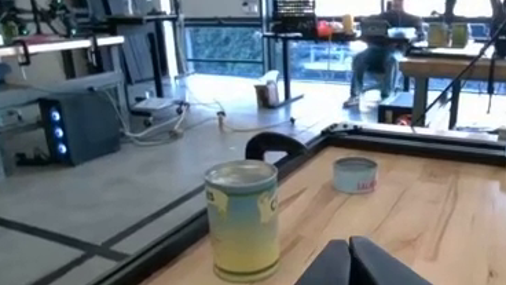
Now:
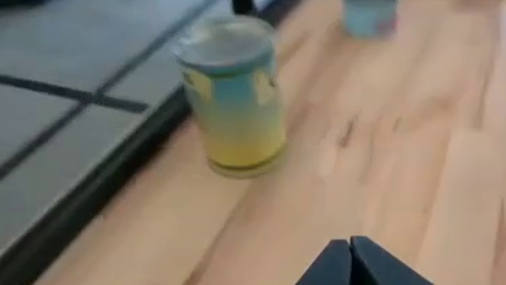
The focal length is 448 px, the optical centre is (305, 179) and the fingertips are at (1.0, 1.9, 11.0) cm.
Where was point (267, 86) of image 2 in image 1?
[269, 208]
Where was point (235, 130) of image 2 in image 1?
[240, 239]
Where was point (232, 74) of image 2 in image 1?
[244, 194]
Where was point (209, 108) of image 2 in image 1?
[223, 218]
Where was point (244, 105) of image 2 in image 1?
[250, 220]
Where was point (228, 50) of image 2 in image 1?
[243, 179]
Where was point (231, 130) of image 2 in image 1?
[237, 238]
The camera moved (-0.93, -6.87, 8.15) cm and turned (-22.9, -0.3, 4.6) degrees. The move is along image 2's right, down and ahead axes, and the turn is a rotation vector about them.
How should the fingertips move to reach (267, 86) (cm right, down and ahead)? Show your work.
In image 1: (269, 208)
Lens distortion: small
Without the rotation = (269, 208) rotated by (22.9, 0.3, -4.6) degrees = (264, 26)
Parallax in y = 26 - 86 = -60 px
Pixels from centre = 26 - 179 = -153 px
Depth = (focal length * move down - pixels from centre * move ahead) / parallax = (448 * (-6.87) - (-153) * 8.15) / (-60) = (-3077.76 - (-1246.95)) / (-60) = -1830.81 / (-60) = 30.5 cm
Right of the camera = (x - centre x) * depth / focal length = (267 - 305) * 30.5 / 448 = -2.6 cm
Down from the camera = (y - centre y) * depth / focal length = (86 - 179) * 30.5 / 448 = -6.3 cm
Offset = (right, down, depth) - fingertips = (-2.6, -6.3, 30.5) - (1.0, 1.9, 11.0) = (-3.6, -8.2, 19.5) cm
Is that point where the fingertips would close? no
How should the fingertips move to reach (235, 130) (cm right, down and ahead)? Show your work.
In image 1: (240, 239)
Lens distortion: small
Without the rotation = (240, 239) rotated by (22.9, 0.3, -4.6) degrees = (239, 62)
Parallax in y = 62 - 130 = -68 px
Pixels from centre = 62 - 179 = -117 px
Depth = (focal length * move down - pixels from centre * move ahead) / parallax = (448 * (-6.87) - (-117) * 8.15) / (-68) = (-3077.76 - (-953.55)) / (-68) = -2124.21 / (-68) = 31.2 cm
Right of the camera = (x - centre x) * depth / focal length = (235 - 305) * 31.2 / 448 = -4.9 cm
Down from the camera = (y - centre y) * depth / focal length = (130 - 179) * 31.2 / 448 = -3.4 cm
Offset = (right, down, depth) - fingertips = (-4.9, -3.4, 31.2) - (1.0, 1.9, 11.0) = (-5.9, -5.3, 20.2) cm
Is that point where the fingertips would close? no
